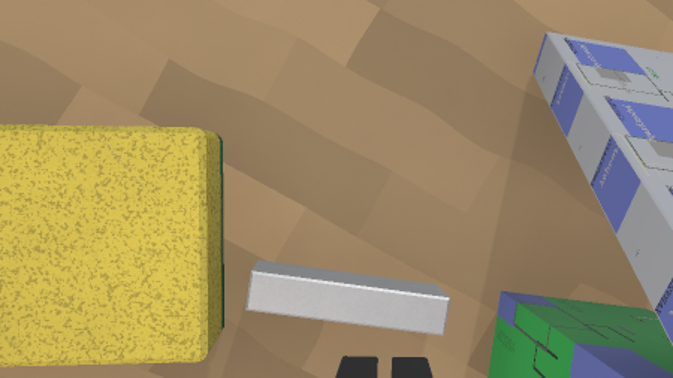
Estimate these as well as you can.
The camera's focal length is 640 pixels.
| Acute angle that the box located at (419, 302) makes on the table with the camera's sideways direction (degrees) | 9° |
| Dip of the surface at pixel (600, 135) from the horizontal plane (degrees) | 90° |
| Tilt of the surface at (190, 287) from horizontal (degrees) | 0° |
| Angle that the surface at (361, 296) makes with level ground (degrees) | 1° |
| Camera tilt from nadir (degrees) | 2° |
